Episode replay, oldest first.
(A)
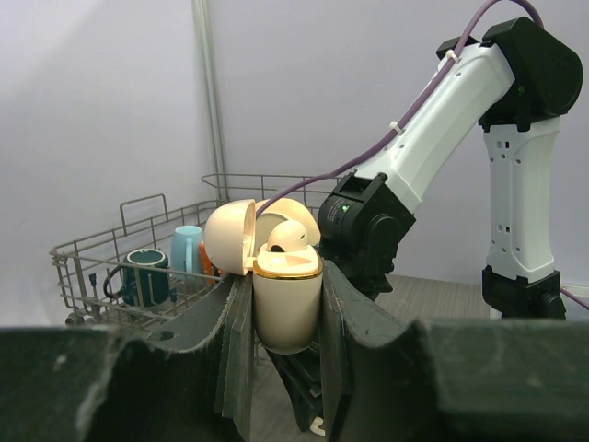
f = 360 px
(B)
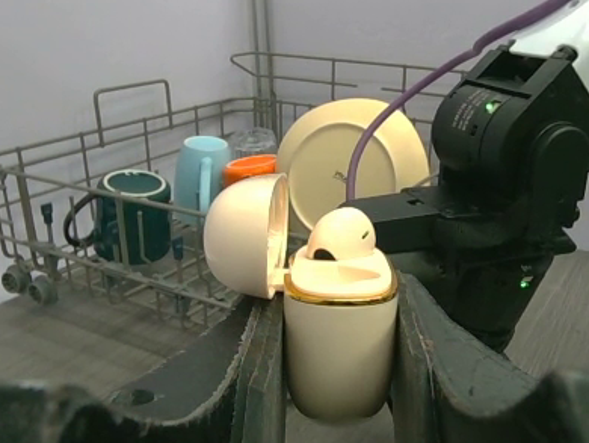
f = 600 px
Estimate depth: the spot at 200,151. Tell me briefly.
Maybe 30.3 inches.

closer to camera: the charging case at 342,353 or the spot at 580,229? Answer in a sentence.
That's the charging case at 342,353.

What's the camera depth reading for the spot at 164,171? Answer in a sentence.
It's 36.1 inches away.

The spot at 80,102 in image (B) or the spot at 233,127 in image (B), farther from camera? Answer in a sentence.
The spot at 233,127 in image (B) is further away.

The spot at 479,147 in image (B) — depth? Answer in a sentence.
That's 11.0 inches.

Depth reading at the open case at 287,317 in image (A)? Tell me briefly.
Around 4.2 inches.

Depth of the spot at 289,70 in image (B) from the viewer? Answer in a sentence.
It's roughly 39.4 inches from the lens.

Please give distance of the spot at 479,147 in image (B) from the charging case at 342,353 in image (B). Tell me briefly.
~7.6 inches

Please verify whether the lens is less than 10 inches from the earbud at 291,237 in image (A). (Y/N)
Y

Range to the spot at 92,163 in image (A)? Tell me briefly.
Estimated at 28.8 inches.

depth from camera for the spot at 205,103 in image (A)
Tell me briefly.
Maybe 39.3 inches.

